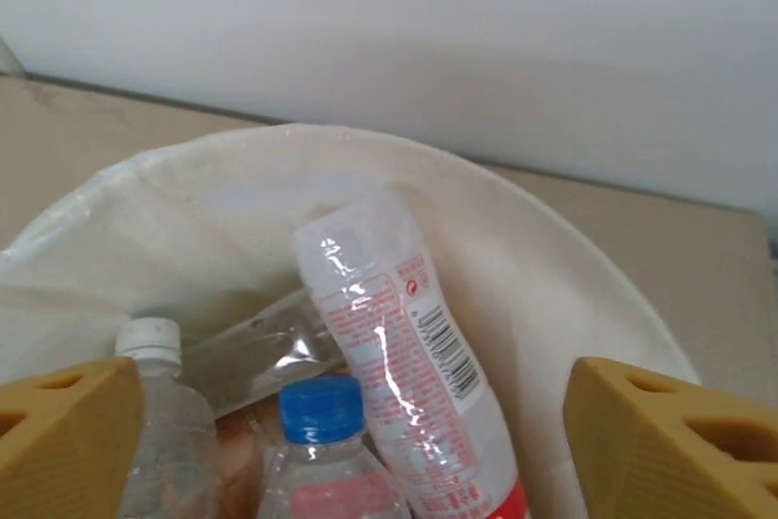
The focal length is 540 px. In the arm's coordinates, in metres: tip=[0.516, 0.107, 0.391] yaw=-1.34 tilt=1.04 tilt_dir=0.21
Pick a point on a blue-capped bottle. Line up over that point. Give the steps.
Blue-capped bottle: at (323, 474)
Spot straight below the gripper: (348, 461)
Error right in the image ≈ -0.009 m
Error up in the image ≈ -0.005 m
Image right, in the arm's axes = (cos(yaw), sin(yaw)) = (cos(-1.34), sin(-1.34)) = (0.229, -0.973)
Image up, in the arm's axes = (-sin(yaw), cos(yaw)) = (0.973, 0.229)
Move = error right × image right + error up × image up = -0.009 × (0.229, -0.973) + (-0.005) × (0.973, 0.229) = (-0.007, 0.008) m
Target = tip + move = (0.516, 0.107) + (-0.007, 0.008) = (0.509, 0.115) m
Length of the move = √((-0.007)² + 0.008²) = 0.011 m
Already lined up (within 0.02 m)? 0.011 < 0.02, so yes
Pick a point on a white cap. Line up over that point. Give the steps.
White cap: at (149, 338)
Spot straight below the gripper: (348, 461)
Error right in the image ≈ -0.096 m
Error up in the image ≈ 0.055 m
Image right, in the arm's axes = (cos(yaw), sin(yaw)) = (cos(-1.34), sin(-1.34)) = (0.229, -0.973)
Image up, in the arm's axes = (-sin(yaw), cos(yaw)) = (0.973, 0.229)
Move = error right × image right + error up × image up = -0.096 × (0.229, -0.973) + 0.055 × (0.973, 0.229) = (0.032, 0.106) m
Target = tip + move = (0.516, 0.107) + (0.032, 0.106) = (0.548, 0.213) m
Length of the move = √(0.032² + 0.106²) = 0.111 m
Already lined up (within 0.02 m)? 0.111 ≥ 0.02, so no
